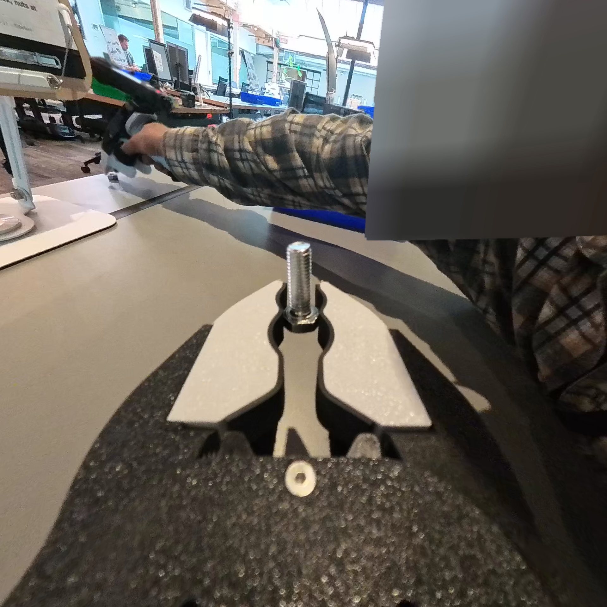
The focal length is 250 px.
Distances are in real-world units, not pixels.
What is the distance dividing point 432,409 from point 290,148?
13.96 inches

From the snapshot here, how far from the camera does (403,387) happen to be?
73 millimetres

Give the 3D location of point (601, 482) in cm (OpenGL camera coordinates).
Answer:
(22.6, -13.6, -19.3)

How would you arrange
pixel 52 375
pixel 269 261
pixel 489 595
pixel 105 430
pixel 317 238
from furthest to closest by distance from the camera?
pixel 317 238, pixel 269 261, pixel 52 375, pixel 105 430, pixel 489 595

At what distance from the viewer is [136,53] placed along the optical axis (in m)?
4.80

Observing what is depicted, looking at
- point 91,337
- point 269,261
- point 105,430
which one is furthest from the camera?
point 269,261

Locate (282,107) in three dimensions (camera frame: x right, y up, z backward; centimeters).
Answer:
(-33.4, 306.7, -398.9)

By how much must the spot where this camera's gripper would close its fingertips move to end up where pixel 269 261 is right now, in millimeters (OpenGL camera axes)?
(-48, 50, -222)

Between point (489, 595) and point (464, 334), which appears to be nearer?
point (489, 595)

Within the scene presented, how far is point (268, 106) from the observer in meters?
3.59

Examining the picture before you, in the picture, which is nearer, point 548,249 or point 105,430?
point 105,430

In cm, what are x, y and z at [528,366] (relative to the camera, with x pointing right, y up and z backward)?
(23.3, -6.5, -26.3)

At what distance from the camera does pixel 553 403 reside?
0.24 meters

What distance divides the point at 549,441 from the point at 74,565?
307mm

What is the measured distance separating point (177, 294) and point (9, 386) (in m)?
0.14

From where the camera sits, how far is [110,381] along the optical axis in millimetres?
191

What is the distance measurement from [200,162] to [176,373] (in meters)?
0.41

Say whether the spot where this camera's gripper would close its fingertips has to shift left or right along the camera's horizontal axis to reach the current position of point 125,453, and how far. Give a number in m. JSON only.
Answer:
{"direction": "left", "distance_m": 0.038}

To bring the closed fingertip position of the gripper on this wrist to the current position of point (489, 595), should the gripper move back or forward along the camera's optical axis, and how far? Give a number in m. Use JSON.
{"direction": "back", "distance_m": 0.106}

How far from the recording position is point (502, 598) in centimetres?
3.7

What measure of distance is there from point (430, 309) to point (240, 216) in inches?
14.21

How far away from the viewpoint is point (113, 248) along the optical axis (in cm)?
32.6

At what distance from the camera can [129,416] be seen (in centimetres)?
6.4

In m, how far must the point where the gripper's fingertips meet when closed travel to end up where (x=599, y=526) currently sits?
0.25

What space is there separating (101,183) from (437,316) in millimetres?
630

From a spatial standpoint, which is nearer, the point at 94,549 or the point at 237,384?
the point at 94,549

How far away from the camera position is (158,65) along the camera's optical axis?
8.487 feet
